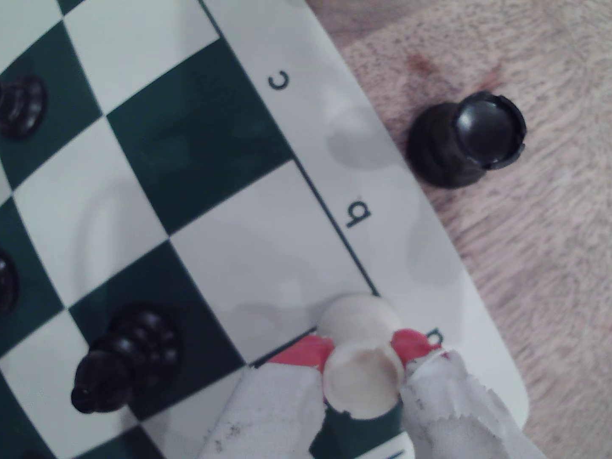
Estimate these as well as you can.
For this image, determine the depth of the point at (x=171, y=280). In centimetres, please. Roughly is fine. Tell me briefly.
The camera is separated from the point at (x=171, y=280) by 12 cm.
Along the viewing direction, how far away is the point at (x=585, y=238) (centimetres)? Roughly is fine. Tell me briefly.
The point at (x=585, y=238) has a depth from the camera of 12 cm.
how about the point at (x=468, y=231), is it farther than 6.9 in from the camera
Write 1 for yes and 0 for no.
0
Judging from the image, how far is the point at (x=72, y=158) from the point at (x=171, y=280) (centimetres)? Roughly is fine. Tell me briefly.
Measured point to point, the point at (x=72, y=158) and the point at (x=171, y=280) are 4 cm apart.
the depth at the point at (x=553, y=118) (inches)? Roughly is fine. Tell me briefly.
Seen from the camera, the point at (x=553, y=118) lies at a depth of 5 in.
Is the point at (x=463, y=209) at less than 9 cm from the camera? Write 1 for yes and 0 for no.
0
